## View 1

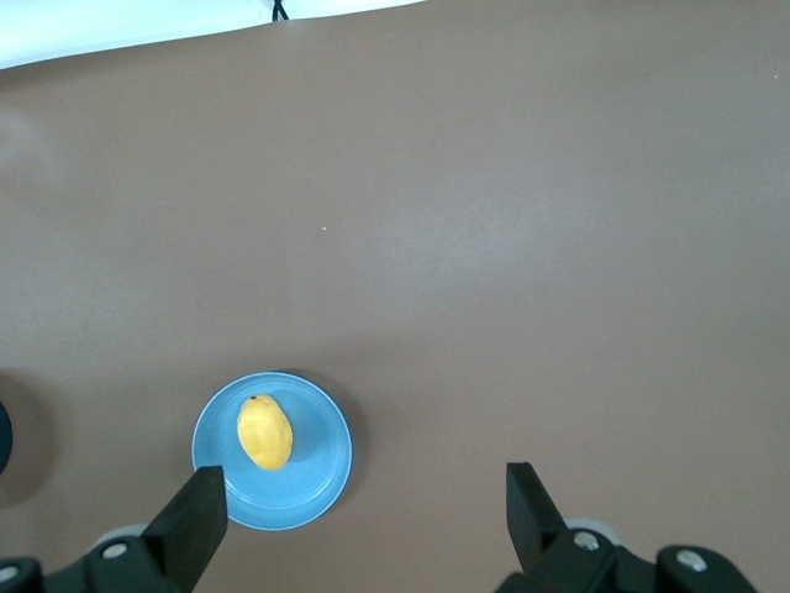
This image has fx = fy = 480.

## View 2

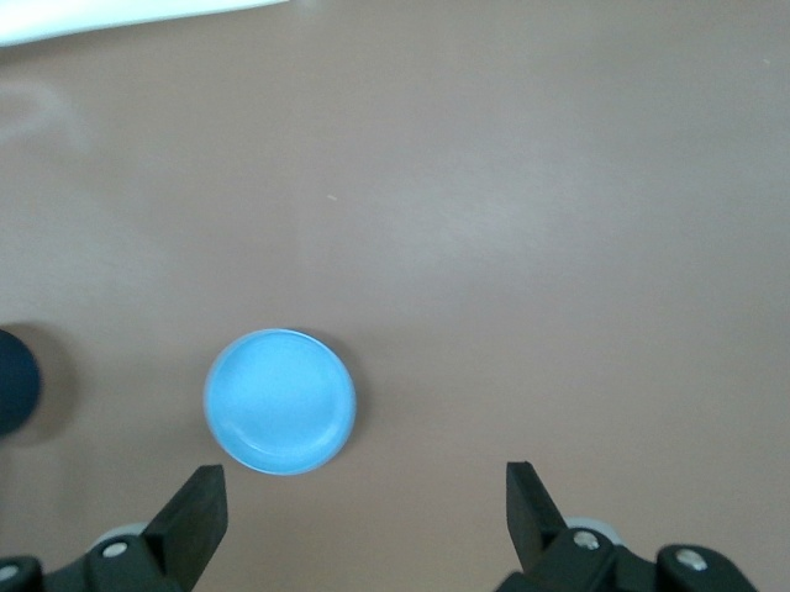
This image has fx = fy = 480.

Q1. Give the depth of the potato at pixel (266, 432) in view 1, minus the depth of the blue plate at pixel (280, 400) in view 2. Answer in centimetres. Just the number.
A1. -9.4

